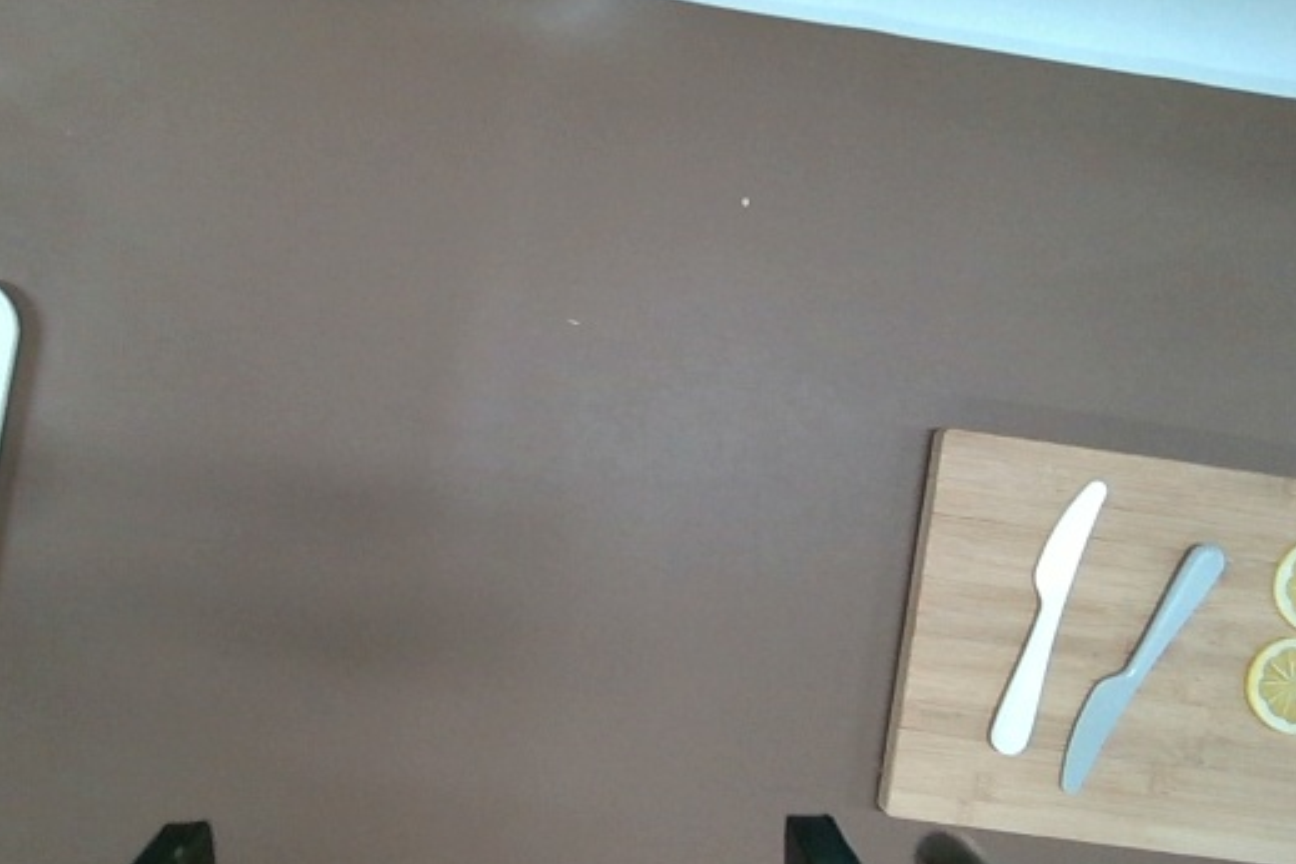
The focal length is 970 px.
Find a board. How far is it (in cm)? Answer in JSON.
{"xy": [1192, 777], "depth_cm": 59.2}
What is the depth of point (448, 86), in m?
0.577
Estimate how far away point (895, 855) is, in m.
0.597
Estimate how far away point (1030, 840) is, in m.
0.600
